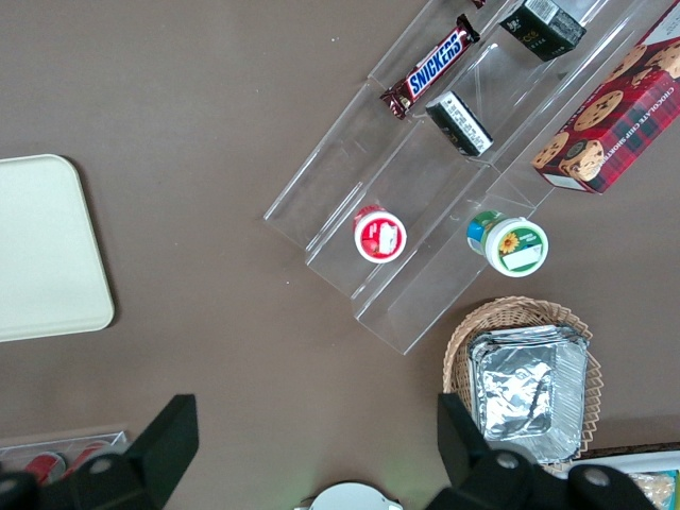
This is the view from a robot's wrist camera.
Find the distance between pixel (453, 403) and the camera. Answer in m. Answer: Roughly 0.128 m.
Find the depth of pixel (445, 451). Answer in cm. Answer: It's roughly 13.0 cm from the lens.
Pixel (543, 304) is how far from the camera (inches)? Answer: Approximately 24.0 in.
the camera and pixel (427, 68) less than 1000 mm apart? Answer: Yep.
